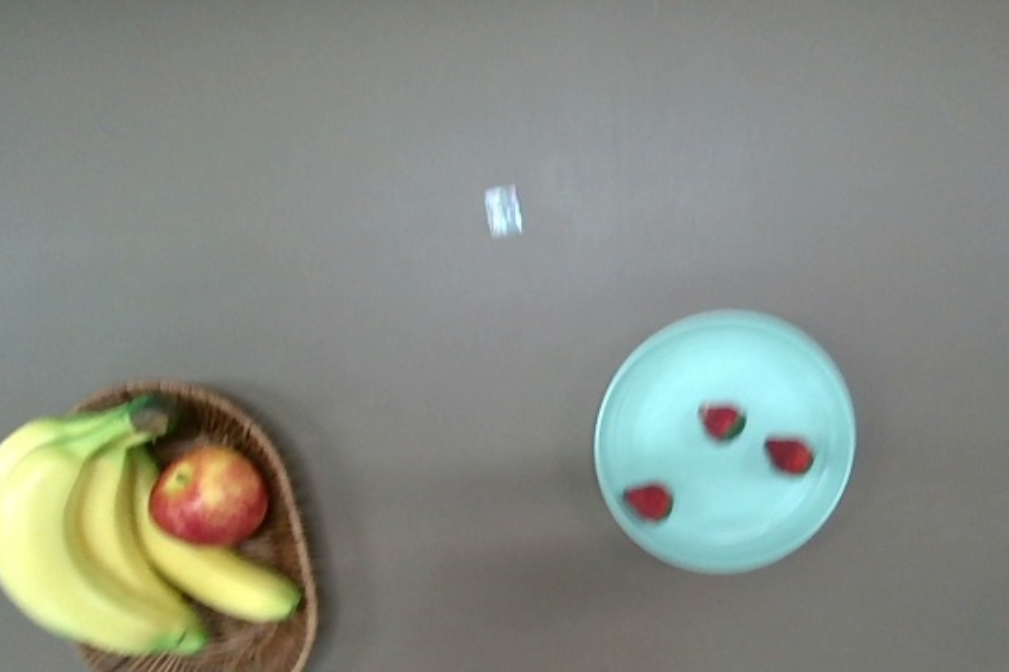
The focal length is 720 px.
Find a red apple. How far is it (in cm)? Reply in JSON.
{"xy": [209, 497], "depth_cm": 51.7}
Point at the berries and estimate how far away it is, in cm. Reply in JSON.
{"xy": [650, 505], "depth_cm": 55.2}
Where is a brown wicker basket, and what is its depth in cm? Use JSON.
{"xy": [276, 468], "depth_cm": 54.9}
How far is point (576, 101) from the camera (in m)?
0.537
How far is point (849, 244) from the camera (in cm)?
55.0
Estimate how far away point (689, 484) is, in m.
0.575
